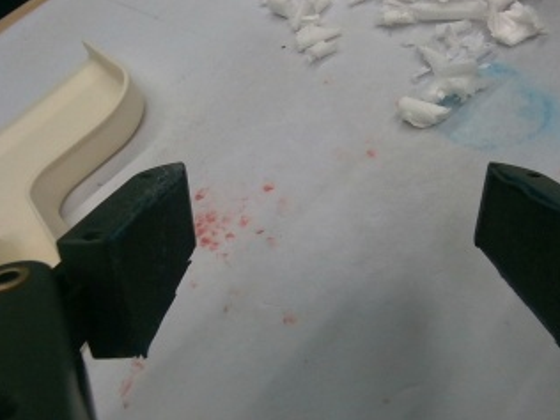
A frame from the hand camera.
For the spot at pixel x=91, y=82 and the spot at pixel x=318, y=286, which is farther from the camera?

The spot at pixel x=91, y=82, it's more distant.

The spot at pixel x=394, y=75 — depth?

It's roughly 178 mm from the lens.

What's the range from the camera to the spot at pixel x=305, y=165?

I'd say 166 mm.

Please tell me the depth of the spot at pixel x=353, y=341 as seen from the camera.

About 121 mm from the camera.

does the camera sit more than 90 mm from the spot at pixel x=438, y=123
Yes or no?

Yes.

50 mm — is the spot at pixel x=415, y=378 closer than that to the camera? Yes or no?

No.

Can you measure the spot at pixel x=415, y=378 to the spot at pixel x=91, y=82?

The distance is about 251 mm.

